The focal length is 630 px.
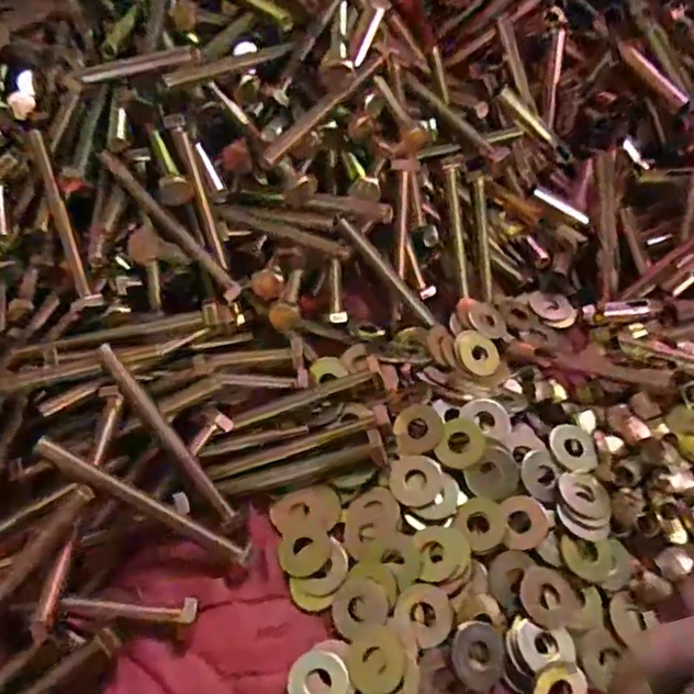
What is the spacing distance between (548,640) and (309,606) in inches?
4.00

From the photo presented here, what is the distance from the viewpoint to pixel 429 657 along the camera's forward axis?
10.03 inches

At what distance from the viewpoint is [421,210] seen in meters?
0.366

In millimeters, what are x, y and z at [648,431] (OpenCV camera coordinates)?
(144, 40, 299)

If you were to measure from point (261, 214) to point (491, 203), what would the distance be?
151mm

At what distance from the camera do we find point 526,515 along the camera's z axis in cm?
28.3

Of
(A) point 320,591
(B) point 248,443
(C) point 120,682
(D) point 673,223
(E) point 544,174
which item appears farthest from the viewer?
(E) point 544,174

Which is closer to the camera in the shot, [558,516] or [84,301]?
[558,516]

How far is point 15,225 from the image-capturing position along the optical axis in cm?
36.0

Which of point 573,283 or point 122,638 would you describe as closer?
point 122,638

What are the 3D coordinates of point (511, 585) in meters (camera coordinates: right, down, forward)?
(0.071, 0.103, 0.270)

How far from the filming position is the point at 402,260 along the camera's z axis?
359 mm

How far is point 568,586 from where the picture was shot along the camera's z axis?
0.888ft

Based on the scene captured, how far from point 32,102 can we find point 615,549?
1.340 ft

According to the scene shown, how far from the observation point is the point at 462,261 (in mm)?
371

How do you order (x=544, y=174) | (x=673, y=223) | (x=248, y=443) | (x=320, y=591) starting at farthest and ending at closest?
(x=544, y=174), (x=673, y=223), (x=248, y=443), (x=320, y=591)

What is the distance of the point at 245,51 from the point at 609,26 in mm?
231

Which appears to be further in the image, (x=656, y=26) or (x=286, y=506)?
(x=656, y=26)

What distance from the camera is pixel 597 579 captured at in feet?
0.905

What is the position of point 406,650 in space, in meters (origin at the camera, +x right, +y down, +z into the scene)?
(0.024, 0.124, 0.256)

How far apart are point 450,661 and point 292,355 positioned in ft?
0.533

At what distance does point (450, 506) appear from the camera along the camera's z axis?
0.960 ft

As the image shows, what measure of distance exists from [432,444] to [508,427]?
0.039m
